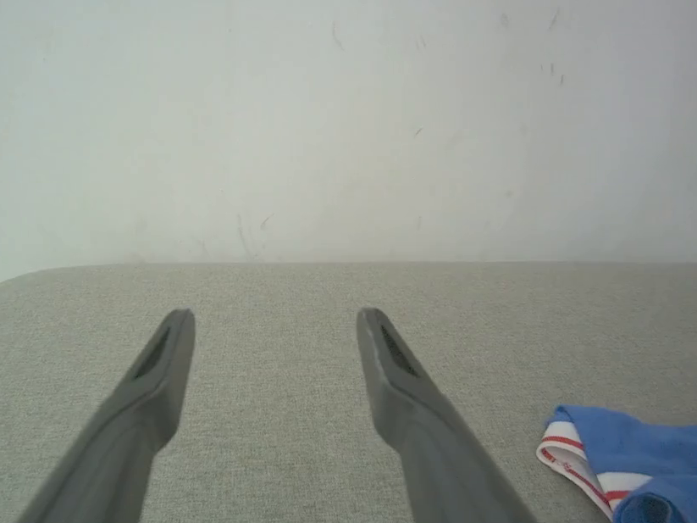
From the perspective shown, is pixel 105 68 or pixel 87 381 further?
pixel 105 68

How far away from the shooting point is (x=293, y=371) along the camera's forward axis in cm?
30.1

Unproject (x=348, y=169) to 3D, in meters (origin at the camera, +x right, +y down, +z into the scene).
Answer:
(-0.002, -0.126, 0.582)

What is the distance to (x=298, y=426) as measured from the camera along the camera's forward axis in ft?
0.850

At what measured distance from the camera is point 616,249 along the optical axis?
0.736 m

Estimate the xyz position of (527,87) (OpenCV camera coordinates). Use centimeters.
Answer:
(22.7, -22.3, 56.4)

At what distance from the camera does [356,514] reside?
218 mm

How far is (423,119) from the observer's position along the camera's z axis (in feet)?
1.848

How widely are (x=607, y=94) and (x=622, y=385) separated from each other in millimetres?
438

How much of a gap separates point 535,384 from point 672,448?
0.259 ft

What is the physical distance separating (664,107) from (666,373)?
452 mm

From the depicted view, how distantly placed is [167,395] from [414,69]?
1.752 feet

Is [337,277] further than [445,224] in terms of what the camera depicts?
No

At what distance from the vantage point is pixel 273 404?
0.273 meters

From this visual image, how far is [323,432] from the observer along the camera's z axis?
25.8 cm

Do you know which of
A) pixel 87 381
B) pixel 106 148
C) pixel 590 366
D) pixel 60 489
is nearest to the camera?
pixel 60 489

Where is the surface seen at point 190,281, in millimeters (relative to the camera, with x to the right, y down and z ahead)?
(-163, 21, 415)

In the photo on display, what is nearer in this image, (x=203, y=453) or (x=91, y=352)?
(x=203, y=453)

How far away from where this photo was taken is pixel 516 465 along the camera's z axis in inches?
9.88

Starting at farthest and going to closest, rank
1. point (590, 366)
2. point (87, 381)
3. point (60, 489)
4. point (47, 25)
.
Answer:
point (47, 25)
point (590, 366)
point (87, 381)
point (60, 489)

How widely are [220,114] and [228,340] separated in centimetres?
31.6

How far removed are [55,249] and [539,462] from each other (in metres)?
0.643

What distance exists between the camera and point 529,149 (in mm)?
613
